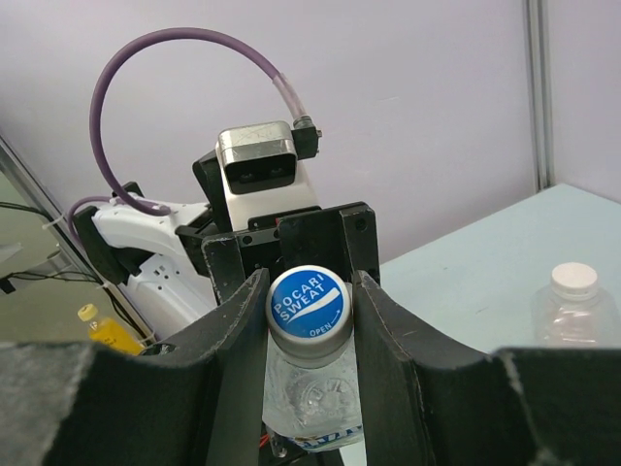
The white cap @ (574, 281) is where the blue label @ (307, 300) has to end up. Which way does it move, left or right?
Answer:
Right.
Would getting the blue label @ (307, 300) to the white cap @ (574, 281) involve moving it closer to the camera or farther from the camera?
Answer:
Farther.
